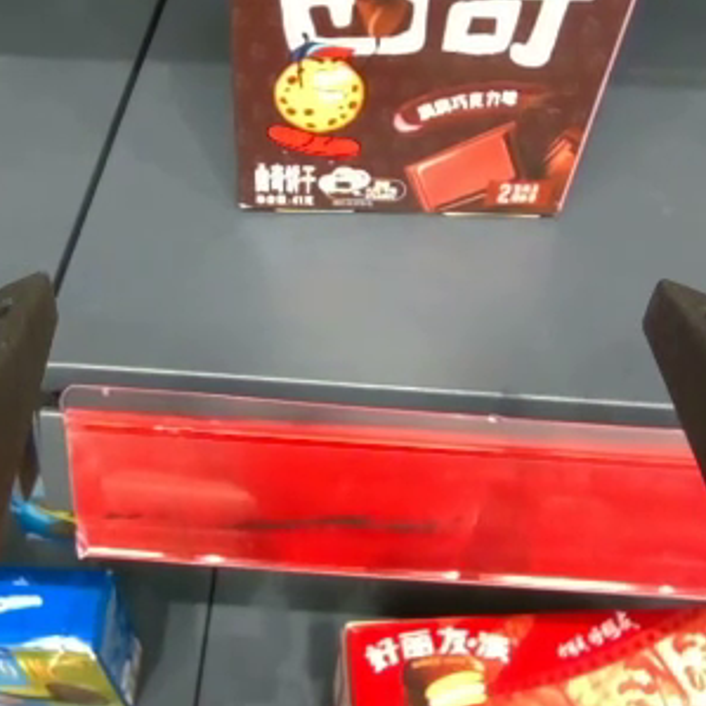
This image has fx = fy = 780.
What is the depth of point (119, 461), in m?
0.18
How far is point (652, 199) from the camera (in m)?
0.22
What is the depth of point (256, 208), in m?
0.21
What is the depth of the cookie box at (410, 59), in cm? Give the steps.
Physical size ~ 8.8 cm
Edge pixels: (232, 59), (615, 59)
Size in the image = 615 - 232 = 383 px
Depth = focal length * physical size / size in the image = 780 * 8.8 / 383 = 17.9 cm
